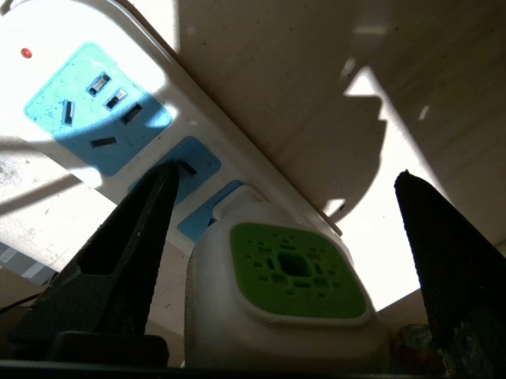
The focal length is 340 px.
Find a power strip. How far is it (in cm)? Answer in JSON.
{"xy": [93, 91], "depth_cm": 10.8}
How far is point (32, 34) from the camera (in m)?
0.097
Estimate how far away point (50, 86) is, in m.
0.105
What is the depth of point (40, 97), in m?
0.107
